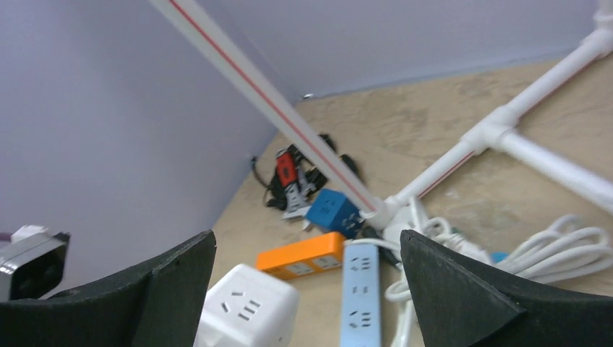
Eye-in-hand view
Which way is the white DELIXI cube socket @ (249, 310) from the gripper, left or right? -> left
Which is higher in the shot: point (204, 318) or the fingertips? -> the fingertips
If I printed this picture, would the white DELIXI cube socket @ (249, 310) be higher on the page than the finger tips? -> no
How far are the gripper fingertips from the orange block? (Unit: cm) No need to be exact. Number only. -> 30
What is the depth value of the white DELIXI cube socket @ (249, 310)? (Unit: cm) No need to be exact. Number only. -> 20
